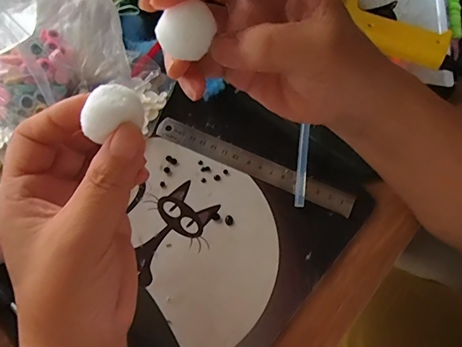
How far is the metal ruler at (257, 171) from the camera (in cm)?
31.9
